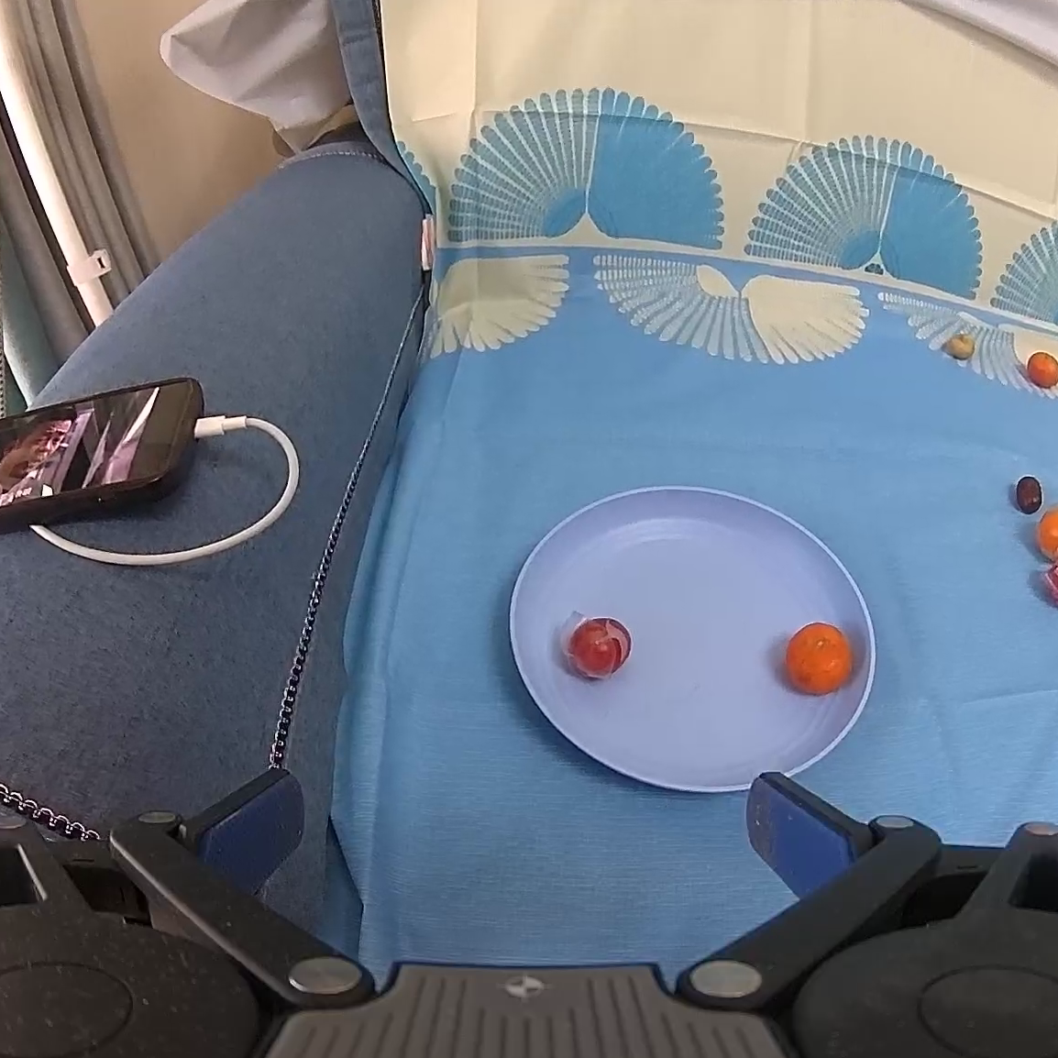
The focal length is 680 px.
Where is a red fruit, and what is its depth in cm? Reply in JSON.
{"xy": [597, 647], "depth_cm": 34.7}
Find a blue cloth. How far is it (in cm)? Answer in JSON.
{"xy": [485, 838], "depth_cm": 30.9}
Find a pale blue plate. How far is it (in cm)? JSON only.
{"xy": [710, 577], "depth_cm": 39.5}
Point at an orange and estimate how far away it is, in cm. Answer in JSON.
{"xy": [816, 659], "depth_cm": 33.4}
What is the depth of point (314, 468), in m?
0.357
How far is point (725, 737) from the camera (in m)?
0.334
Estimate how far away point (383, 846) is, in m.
0.300
